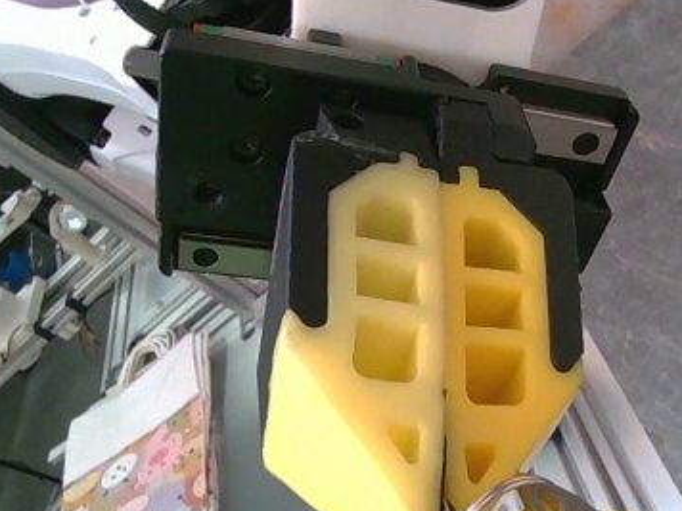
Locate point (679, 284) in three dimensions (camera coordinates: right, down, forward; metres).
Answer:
(0.239, 0.020, 0.507)

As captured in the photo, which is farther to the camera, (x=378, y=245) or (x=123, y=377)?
(x=123, y=377)

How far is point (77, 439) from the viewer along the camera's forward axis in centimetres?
92.5

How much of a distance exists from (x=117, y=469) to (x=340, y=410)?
79.7cm

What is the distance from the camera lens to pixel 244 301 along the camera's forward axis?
2.954ft

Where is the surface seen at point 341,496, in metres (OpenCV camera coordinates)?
(0.000, 0.036, 0.111)

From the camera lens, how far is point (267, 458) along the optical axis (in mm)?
128

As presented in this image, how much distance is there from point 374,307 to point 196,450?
70.1 cm

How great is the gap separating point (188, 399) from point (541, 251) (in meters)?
0.76

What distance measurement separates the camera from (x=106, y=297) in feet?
4.22

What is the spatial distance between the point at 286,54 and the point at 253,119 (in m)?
0.01

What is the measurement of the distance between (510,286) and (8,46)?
344 millimetres

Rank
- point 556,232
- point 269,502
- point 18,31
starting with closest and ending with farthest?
point 556,232
point 18,31
point 269,502

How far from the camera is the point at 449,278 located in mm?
121

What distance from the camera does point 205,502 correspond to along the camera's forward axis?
0.71 meters

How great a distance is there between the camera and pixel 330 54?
0.480 ft

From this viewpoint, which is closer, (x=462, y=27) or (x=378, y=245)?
(x=378, y=245)

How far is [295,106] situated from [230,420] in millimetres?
696

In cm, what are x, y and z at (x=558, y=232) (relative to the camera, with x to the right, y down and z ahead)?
(3.9, -0.4, 13.0)

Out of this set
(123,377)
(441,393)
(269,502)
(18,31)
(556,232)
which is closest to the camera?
(441,393)

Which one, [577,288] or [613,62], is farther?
[613,62]

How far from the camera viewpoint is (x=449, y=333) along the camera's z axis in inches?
4.60

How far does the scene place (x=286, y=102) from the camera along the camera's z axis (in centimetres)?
14.3
